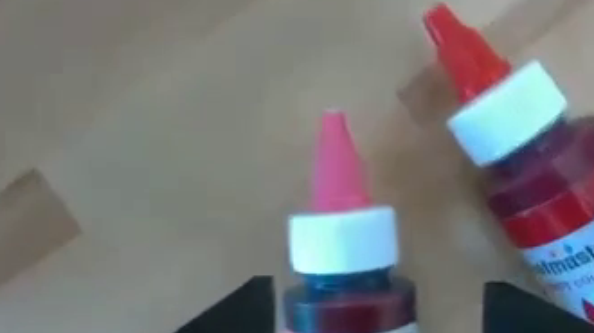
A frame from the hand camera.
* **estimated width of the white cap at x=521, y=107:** 1.5 cm
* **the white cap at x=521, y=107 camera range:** 13.7 cm
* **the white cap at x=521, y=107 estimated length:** 2.6 cm
